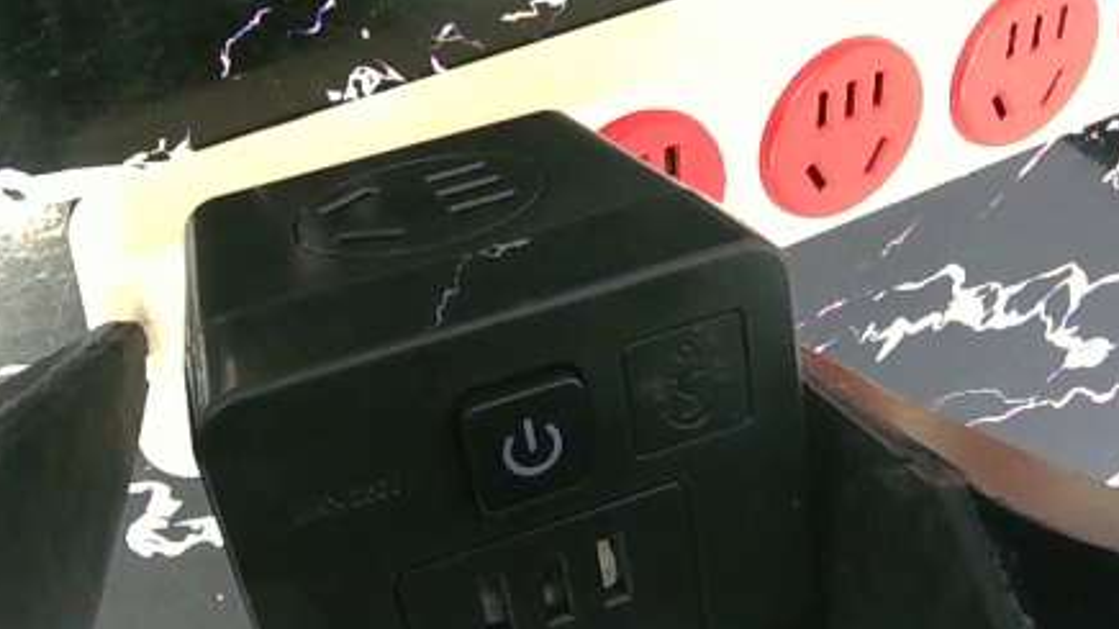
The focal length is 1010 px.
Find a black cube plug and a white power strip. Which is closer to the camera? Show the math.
Black cube plug: pixel (496, 435), depth ≈ 9.2 cm
White power strip: pixel (894, 114), depth ≈ 19.0 cm
Comparison: 9.2 < 19.0
Closer to the camera: black cube plug
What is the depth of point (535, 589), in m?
0.099
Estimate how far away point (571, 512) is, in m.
0.098
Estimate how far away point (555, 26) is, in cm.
19.0
